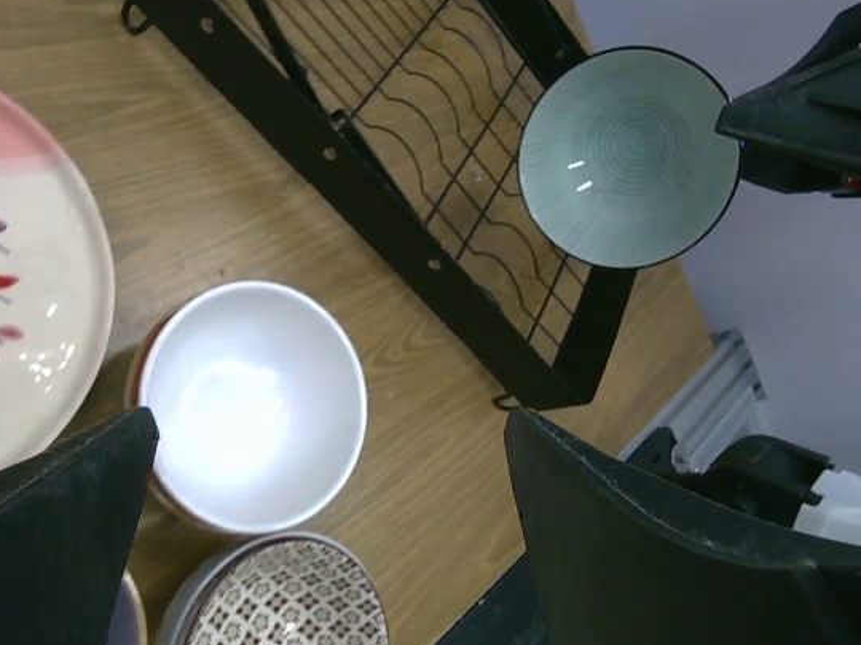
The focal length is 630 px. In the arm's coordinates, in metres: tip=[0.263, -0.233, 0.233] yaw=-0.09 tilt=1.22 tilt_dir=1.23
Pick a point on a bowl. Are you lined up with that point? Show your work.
Bowl: at (249, 375)
Where the gripper would land if lowered vertically: (108, 471)
Error right in the picture ≈ 0.055 m
Error up in the picture ≈ 0.049 m
Picture right, in the arm's axes = (cos(yaw), sin(yaw)) = (cos(-0.09), sin(-0.09)) = (0.996, -0.090)
Picture up, in the arm's axes = (-sin(yaw), cos(yaw)) = (0.090, 0.996)
Move = error right · picture right + error up · picture up = 0.055 · (0.996, -0.090) + 0.049 · (0.090, 0.996) = (0.059, 0.044) m
Goal = tip + move = (0.263, -0.233) + (0.059, 0.044) = (0.322, -0.189) m
Length of the move = √(0.059² + 0.044²) = 0.074 m
Lined up (within 0.02 m)? 0.074 ≥ 0.02, so no
